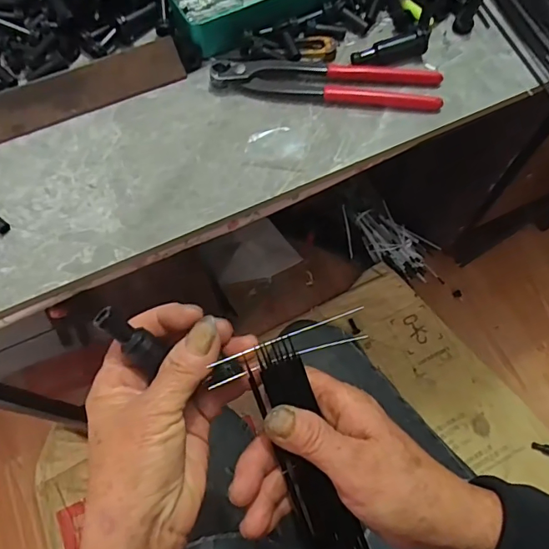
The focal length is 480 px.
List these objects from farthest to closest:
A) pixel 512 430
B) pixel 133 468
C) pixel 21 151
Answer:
pixel 512 430 → pixel 21 151 → pixel 133 468

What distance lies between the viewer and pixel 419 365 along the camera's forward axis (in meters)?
1.102

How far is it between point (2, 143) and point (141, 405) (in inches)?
11.61

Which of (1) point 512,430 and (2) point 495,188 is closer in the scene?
(2) point 495,188

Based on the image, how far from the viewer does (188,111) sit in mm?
415

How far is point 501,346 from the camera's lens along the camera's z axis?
1.117 m

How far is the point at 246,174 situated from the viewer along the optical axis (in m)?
0.389

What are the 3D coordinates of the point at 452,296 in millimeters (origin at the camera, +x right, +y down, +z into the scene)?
(426, 53, 1144)

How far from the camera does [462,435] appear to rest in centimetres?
103.4

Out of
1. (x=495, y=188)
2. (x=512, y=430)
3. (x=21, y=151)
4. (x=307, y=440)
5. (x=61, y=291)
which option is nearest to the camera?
(x=307, y=440)

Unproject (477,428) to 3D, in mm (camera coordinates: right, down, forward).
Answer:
(447, 339, 1053)

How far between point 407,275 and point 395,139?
773 mm

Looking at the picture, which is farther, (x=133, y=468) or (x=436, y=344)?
(x=436, y=344)

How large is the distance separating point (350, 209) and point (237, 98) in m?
0.808

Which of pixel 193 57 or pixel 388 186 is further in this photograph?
pixel 388 186

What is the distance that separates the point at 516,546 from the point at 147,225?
0.321 m

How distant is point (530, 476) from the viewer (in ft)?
3.326

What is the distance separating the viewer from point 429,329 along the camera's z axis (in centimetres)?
112.1

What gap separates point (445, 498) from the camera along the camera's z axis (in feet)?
0.830

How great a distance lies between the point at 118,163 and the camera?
39.6cm

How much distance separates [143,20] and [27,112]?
5.34 inches

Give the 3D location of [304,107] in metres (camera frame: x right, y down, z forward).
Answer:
(0.026, -0.145, 0.415)

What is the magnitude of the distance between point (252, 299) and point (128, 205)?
2.621 ft
